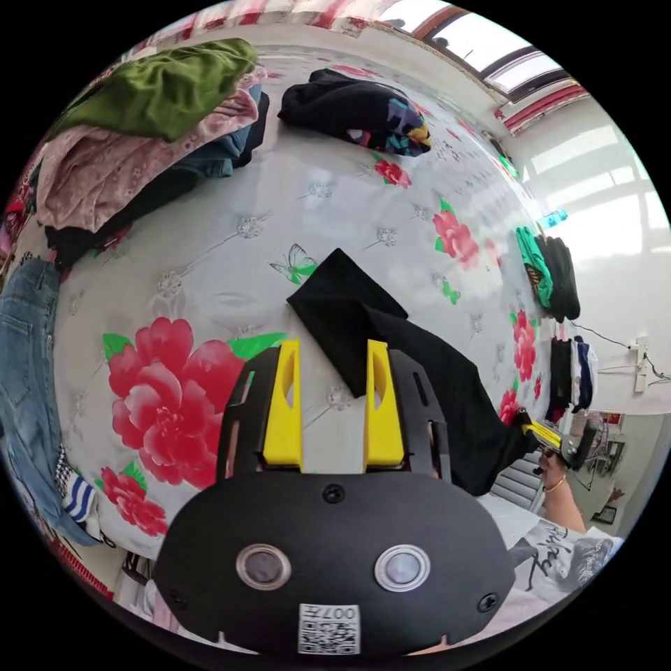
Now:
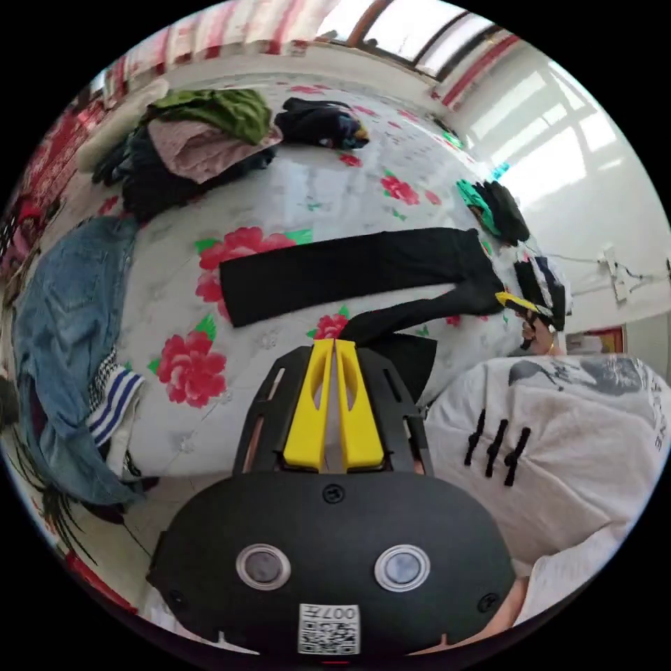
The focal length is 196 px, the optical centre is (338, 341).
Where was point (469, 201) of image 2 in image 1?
[528, 260]
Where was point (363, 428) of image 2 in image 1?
moved
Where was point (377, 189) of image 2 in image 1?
[424, 236]
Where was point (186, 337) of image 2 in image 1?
[119, 473]
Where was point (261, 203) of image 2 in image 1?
[202, 258]
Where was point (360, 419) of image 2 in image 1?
moved
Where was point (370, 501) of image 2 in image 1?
on the gripper
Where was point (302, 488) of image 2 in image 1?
on the gripper
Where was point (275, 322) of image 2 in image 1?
hidden
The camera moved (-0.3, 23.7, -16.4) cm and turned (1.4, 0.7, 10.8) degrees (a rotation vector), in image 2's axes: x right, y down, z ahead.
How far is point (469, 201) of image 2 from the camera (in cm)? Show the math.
Same point in image 1: (528, 260)
Lens distortion: too large to triangulate
Depth by eye ≈ 61.5 cm
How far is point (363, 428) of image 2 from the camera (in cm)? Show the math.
Same point in image 1: it moved, so can't triangulate
Depth by eye ≈ 7.1 cm
